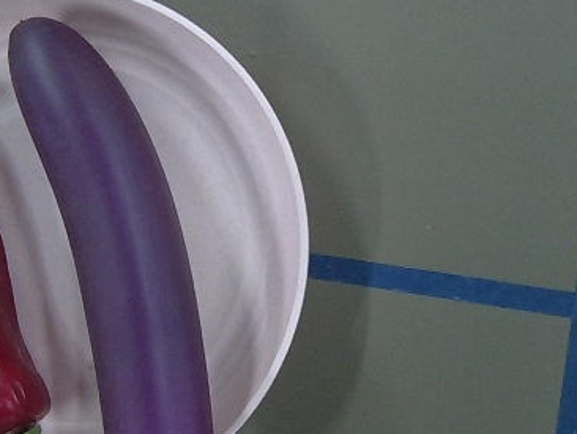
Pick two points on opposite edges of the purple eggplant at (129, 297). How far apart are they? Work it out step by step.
True span ≈ 3.8 cm
Opposite edges: (83, 307), (193, 284)
Span in pixels = √((193 − 83)² + (307 − 284)²) = 112 px
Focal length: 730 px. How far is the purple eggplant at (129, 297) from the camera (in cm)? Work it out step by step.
Distance = focal length × true span ÷ span in pixels = 730 × 3.8 ÷ 112 = 24.8 cm
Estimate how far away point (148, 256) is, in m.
0.249
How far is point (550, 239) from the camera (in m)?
0.283
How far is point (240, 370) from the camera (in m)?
0.278
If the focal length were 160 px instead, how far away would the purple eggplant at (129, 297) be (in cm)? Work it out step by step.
Distance = focal length × true span ÷ span in pixels = 160 × 3.8 ÷ 112 = 5.4 cm
